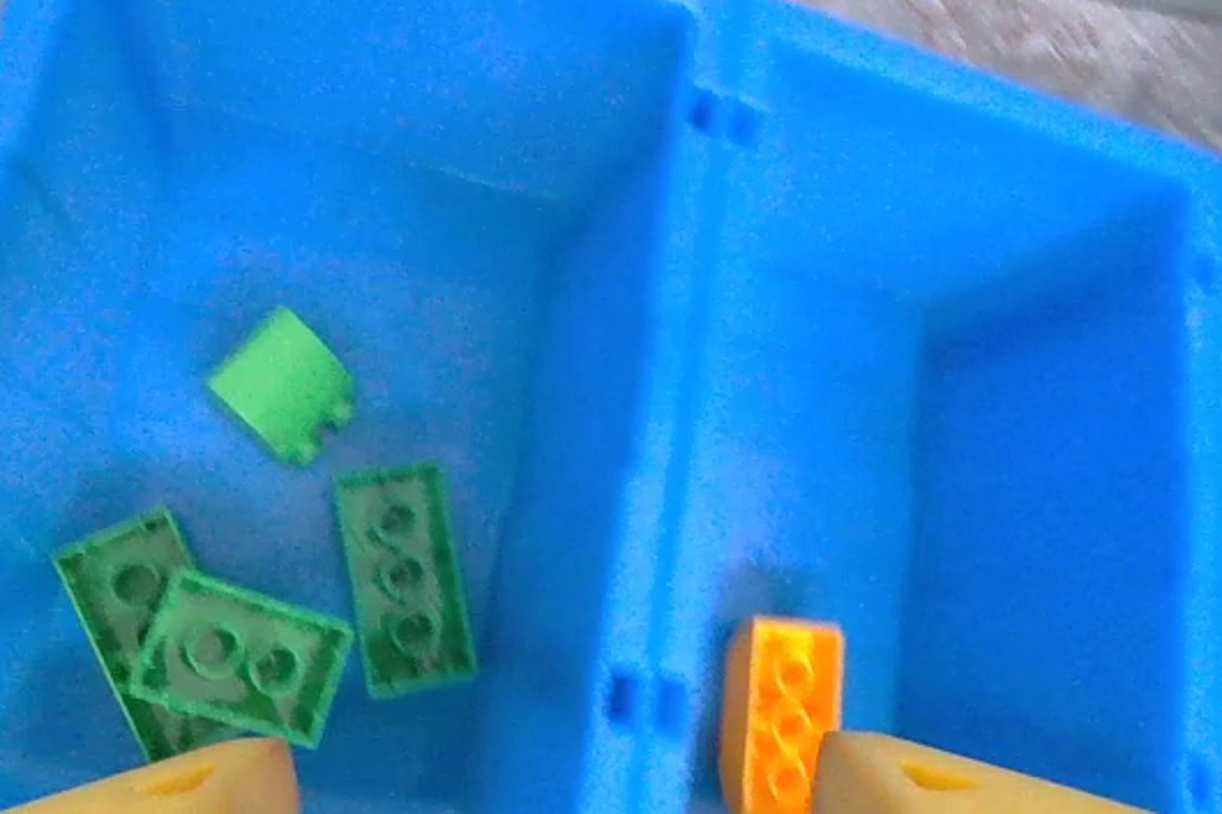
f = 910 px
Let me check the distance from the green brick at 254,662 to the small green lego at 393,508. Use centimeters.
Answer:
6.2 centimeters.
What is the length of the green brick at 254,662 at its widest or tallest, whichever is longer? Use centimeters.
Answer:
4.8 centimeters.
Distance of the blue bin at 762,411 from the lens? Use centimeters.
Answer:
32.7 centimeters.
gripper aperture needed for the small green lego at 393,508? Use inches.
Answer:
1.2 inches.
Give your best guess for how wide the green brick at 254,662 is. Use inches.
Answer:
1.3 inches.
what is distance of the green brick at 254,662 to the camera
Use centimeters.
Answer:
23.0 centimeters.
